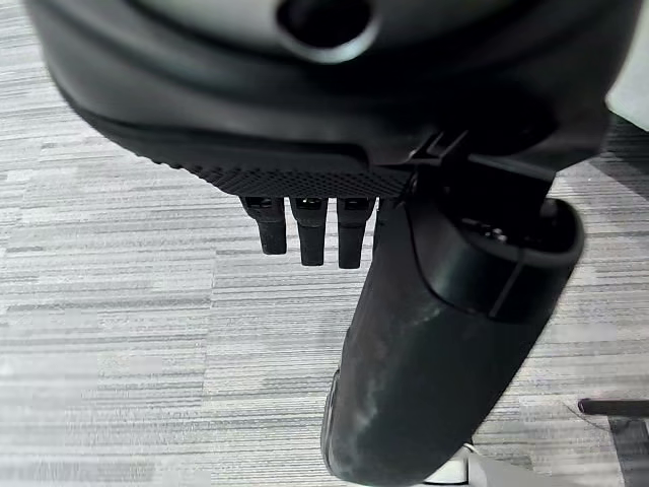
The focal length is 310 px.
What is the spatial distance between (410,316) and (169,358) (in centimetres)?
64.4

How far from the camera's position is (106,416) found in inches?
21.74

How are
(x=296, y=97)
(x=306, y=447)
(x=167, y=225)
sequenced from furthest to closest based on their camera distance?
(x=167, y=225) → (x=306, y=447) → (x=296, y=97)

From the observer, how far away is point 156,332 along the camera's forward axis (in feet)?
1.957

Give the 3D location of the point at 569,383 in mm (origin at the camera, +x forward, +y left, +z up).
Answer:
(550, -411, -230)

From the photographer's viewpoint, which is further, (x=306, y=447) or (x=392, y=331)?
(x=306, y=447)

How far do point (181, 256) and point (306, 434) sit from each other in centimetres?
42.9

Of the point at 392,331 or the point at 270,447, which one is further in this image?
the point at 270,447

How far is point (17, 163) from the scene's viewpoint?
2.374 feet

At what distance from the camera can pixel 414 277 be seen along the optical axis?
0.200 ft

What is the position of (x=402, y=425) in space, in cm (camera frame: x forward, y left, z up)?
(8.0, -1.6, -4.4)

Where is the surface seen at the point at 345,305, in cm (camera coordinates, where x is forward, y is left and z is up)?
(60.7, -1.1, -10.1)

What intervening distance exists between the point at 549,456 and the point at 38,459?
89.0 cm

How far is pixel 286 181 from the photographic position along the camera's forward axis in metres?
0.079

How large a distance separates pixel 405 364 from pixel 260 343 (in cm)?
56.3

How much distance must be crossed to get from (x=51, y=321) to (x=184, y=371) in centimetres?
29.8

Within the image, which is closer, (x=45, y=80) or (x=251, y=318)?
(x=251, y=318)

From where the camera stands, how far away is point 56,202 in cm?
69.0

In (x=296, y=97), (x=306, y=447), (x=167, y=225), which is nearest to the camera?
(x=296, y=97)

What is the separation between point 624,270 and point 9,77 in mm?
1561

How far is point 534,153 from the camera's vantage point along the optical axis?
0.058 m

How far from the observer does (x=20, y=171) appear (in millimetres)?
716

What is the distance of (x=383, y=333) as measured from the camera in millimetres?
71
